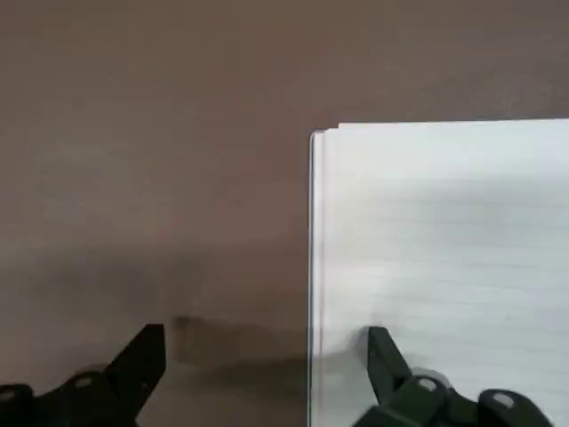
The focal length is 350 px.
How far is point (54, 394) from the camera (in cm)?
9.3
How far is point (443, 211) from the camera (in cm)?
13.8
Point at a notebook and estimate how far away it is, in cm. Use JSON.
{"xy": [439, 220], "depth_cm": 13.9}
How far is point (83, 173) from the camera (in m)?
0.16
